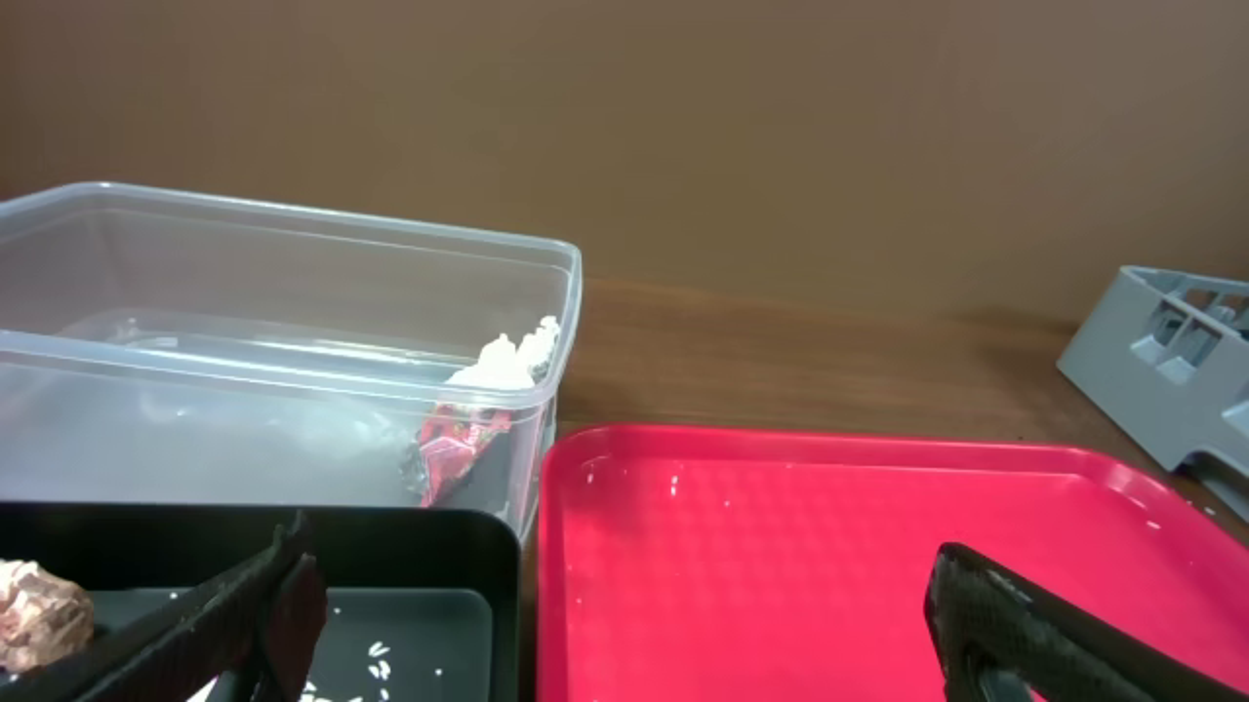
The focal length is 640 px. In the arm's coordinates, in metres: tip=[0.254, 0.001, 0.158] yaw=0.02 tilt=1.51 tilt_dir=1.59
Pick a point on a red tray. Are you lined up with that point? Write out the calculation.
Red tray: at (738, 545)
Going straight down, the gripper lands: below the image
Error right in the image: about 0.084 m
Error up in the image: about 0.177 m
Image right, in the arm's axes = (cos(yaw), sin(yaw)) = (cos(0.02), sin(0.02)) = (1.000, 0.020)
Image up, in the arm's axes = (-sin(yaw), cos(yaw)) = (-0.020, 1.000)
Move = error right * image right + error up * image up = 0.084 * (1.000, 0.020) + 0.177 * (-0.020, 1.000) = (0.080, 0.179) m
New position = tip + move = (0.254, 0.001) + (0.080, 0.179) = (0.334, 0.180) m
Distance to move = sqrt(0.080^2 + 0.179^2) = 0.196 m
Lined up (within 0.02 m)? 0.196 >= 0.02, so no
